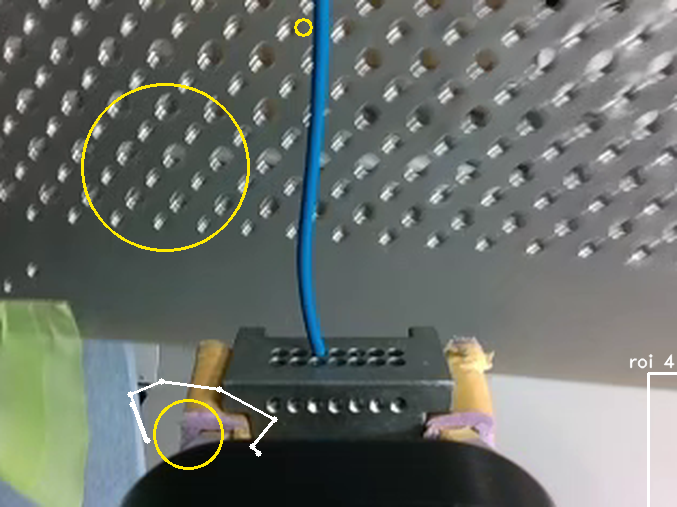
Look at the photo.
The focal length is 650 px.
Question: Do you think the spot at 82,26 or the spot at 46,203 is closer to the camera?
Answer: the spot at 82,26

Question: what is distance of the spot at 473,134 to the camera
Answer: roughly 243 mm

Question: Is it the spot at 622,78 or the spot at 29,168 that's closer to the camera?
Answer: the spot at 622,78

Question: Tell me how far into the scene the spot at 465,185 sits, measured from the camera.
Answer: roughly 253 mm

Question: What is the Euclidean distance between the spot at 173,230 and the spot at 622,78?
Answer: roughly 187 mm

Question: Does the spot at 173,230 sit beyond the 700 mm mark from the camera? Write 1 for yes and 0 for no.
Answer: 0

